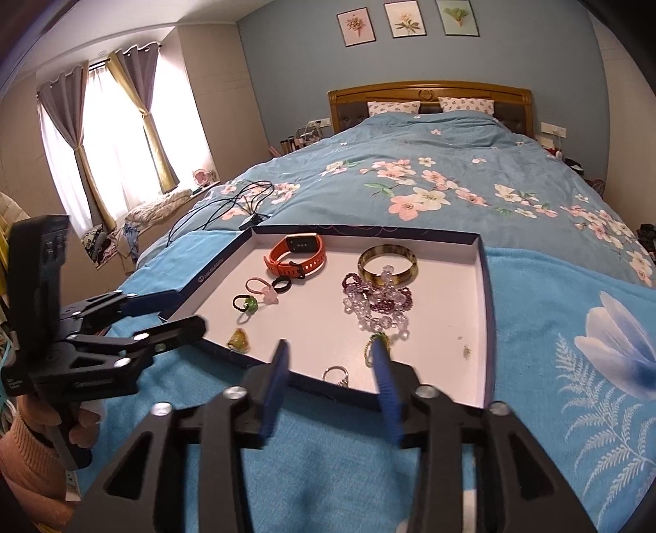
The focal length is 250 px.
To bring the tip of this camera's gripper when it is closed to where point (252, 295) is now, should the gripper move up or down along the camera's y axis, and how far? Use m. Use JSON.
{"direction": "up", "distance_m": 0.024}

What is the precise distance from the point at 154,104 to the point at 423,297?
9.263 ft

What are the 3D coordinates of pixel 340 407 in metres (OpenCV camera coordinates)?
(0.008, 0.083, 0.155)

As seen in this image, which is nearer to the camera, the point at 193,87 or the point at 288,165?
the point at 288,165

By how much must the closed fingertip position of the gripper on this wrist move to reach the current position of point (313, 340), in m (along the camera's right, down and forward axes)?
(-0.015, 0.010, 0.075)

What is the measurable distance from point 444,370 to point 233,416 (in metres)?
0.145

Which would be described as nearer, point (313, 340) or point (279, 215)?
point (313, 340)

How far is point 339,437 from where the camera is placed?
0.454 feet

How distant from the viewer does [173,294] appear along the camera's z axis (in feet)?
0.660

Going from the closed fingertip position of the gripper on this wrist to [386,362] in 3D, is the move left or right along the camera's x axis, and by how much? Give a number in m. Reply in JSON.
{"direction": "right", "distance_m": 0.021}

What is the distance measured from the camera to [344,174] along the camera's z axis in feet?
2.105

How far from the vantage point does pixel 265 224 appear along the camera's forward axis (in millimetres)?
584

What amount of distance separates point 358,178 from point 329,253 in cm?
38.4

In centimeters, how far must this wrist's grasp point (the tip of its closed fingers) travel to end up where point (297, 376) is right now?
3.4

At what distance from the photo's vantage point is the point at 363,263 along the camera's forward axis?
10.37 inches

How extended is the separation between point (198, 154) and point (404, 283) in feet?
8.643

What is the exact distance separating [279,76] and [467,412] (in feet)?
9.706

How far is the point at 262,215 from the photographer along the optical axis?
2.380ft

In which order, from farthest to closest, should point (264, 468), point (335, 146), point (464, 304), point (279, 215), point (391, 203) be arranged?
point (335, 146) > point (279, 215) > point (391, 203) > point (464, 304) > point (264, 468)

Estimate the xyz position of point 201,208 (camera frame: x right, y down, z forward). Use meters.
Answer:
(-0.514, -0.302, 0.889)

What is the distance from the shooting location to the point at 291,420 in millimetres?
153

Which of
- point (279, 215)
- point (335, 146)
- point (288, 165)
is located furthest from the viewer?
point (335, 146)

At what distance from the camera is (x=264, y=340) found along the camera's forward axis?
0.214 metres

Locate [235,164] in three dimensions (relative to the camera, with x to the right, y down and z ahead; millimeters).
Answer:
(-982, -1250, 2298)

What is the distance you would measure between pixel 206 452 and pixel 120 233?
7.311 ft

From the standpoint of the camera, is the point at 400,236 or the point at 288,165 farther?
the point at 288,165

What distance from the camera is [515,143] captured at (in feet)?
3.489
